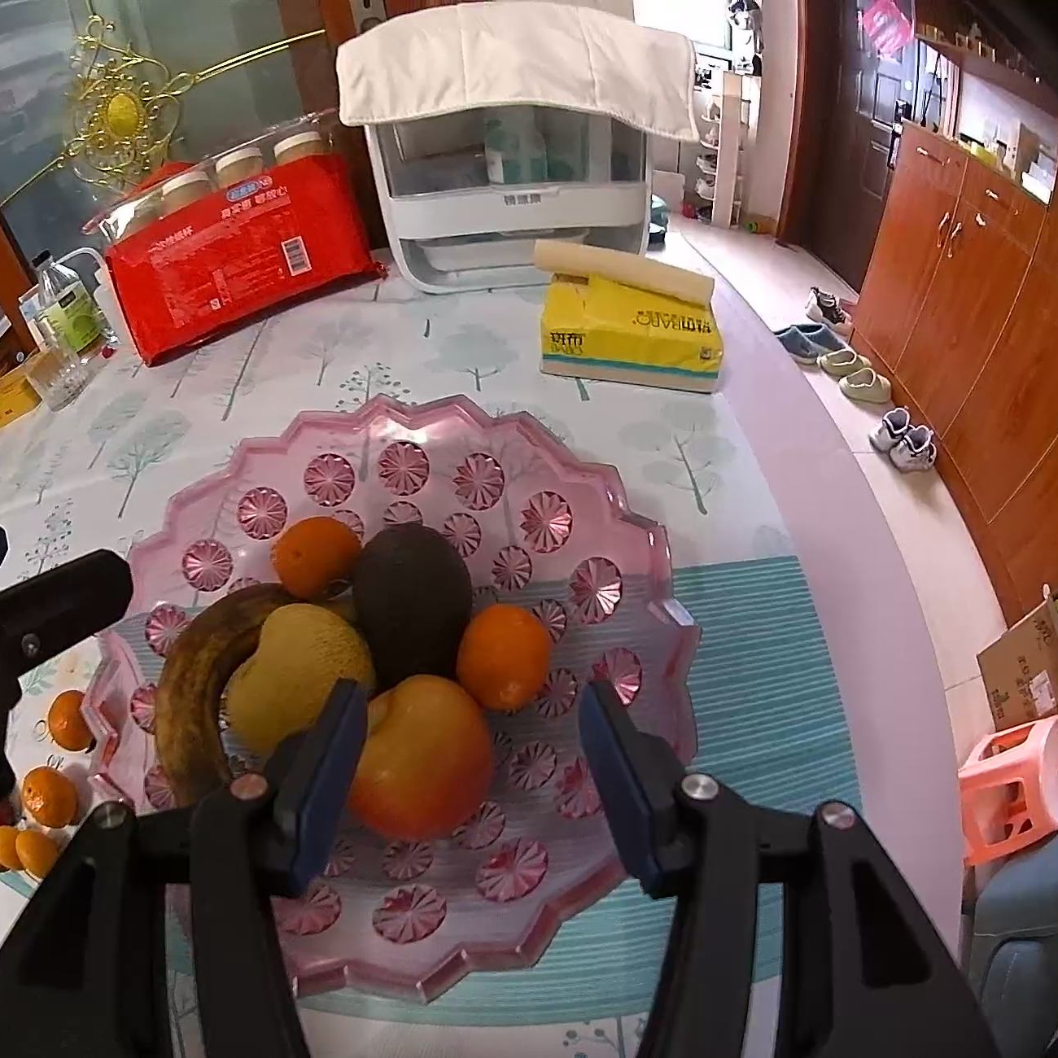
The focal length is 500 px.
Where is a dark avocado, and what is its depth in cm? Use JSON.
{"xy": [414, 603], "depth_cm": 21.2}
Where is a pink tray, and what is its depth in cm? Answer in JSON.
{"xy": [642, 570], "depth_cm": 19.7}
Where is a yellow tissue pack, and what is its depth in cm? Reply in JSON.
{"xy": [630, 334], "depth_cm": 31.0}
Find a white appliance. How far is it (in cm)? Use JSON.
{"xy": [512, 220], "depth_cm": 36.1}
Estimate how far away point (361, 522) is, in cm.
27.3
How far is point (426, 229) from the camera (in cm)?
36.9
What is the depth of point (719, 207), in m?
2.122
